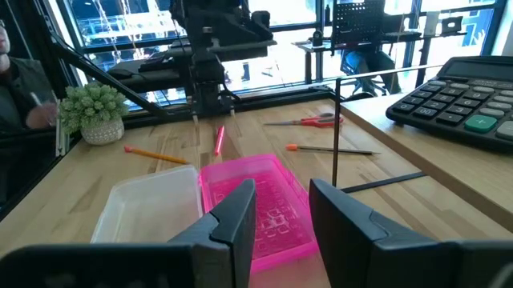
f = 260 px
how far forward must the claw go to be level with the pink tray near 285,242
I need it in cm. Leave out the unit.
16.5
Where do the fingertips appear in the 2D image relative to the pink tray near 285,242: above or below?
Above
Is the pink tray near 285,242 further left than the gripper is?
No
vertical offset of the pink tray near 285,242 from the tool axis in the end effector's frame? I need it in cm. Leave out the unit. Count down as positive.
17.3
